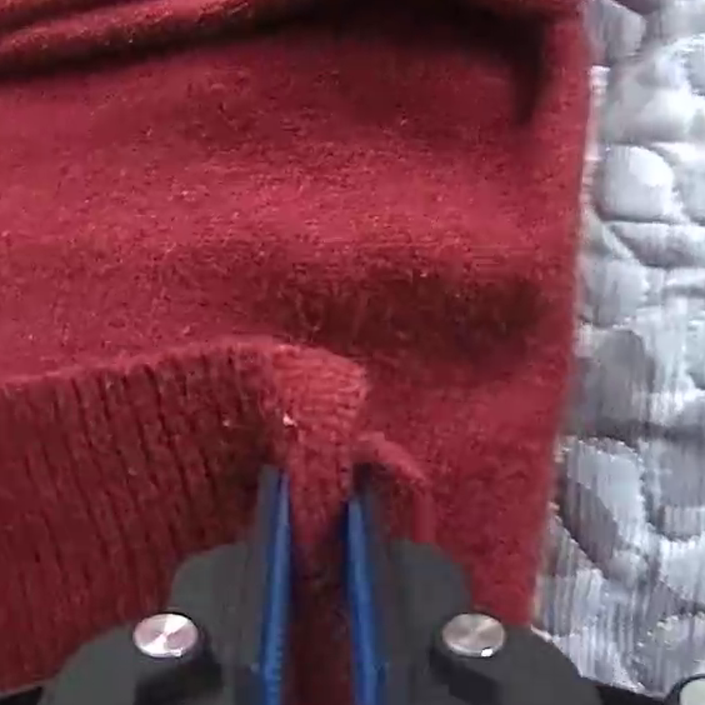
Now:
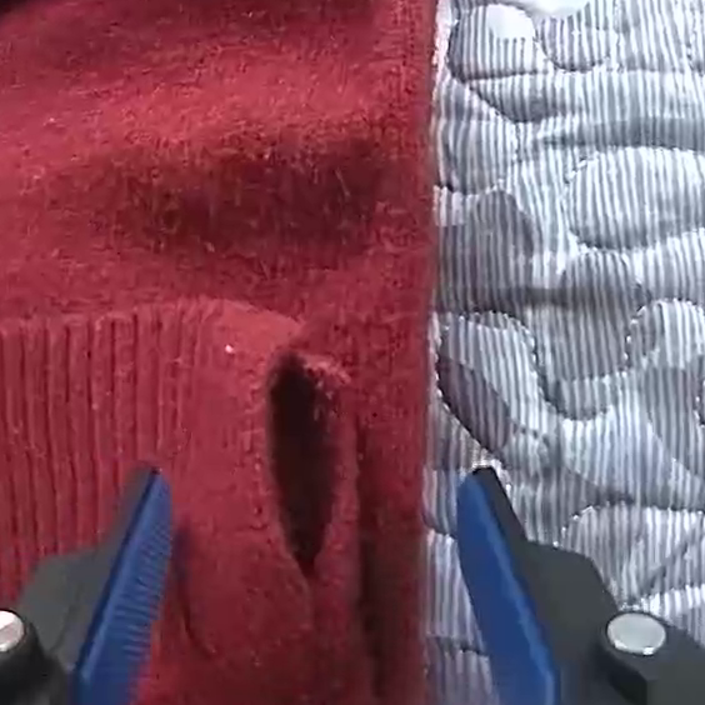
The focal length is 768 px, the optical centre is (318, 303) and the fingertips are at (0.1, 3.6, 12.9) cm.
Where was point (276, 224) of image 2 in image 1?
[424, 339]
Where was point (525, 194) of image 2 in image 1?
[652, 336]
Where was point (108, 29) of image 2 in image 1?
[249, 108]
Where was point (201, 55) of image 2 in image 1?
[350, 155]
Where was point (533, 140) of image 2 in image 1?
[663, 287]
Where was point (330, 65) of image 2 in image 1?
[490, 193]
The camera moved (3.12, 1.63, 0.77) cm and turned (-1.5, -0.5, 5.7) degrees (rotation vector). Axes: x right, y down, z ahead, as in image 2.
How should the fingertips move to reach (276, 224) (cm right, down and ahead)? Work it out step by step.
In image 1: (424, 339)
Lens distortion: small
With the camera's turn undone = (424, 339) rotated by (1.5, 0.5, -5.7) degrees = (433, 308)
Disparity in x = 433 - 276 = 157 px
Pixels from centre = 433 - 318 = 115 px
Depth = (focal length * move right - pixels from centre * move ahead) / disparity = (768 * 3.12 - 115 * 0.77) / 157 = (2396.16 - 88.55) / 157 = 2307.61 / 157 = 14.7 cm
Right of the camera = (x - centre x) * depth / focal length = (276 - 318) * 14.7 / 768 = -0.8 cm
Down from the camera = (y - centre y) * depth / focal length = (224 - 303) * 14.7 / 768 = -1.5 cm
From the fingertips = (right, down, depth) - fingertips = (-0.8, -1.5, 14.7) - (0.1, 3.6, 12.9) = (-0.9, -5.1, 1.8) cm
Would closing now pinch that exact spot? no
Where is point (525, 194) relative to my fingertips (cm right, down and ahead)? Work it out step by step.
In image 1: (652, 336)
Lens distortion: too large to triangulate
Estimated depth ~ 13.7 cm
Right of the camera = (x - centre x) * depth / focal length = (525 - 318) * 13.7 / 768 = 3.7 cm
Down from the camera = (y - centre y) * depth / focal length = (194 - 303) * 13.7 / 768 = -1.9 cm
From the fingertips = (right, down, depth) - fingertips = (3.7, -1.9, 13.7) - (0.1, 3.6, 12.9) = (3.6, -5.5, 0.8) cm
Would closing now pinch that exact spot? no
